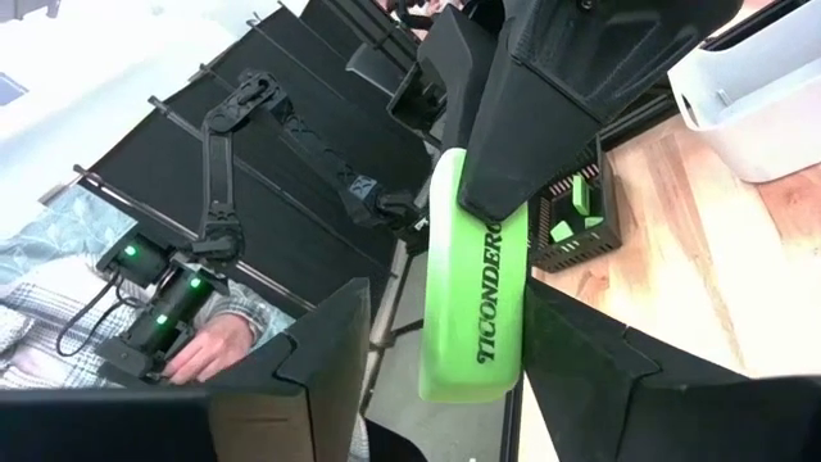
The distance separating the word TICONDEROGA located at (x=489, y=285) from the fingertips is 19 mm.
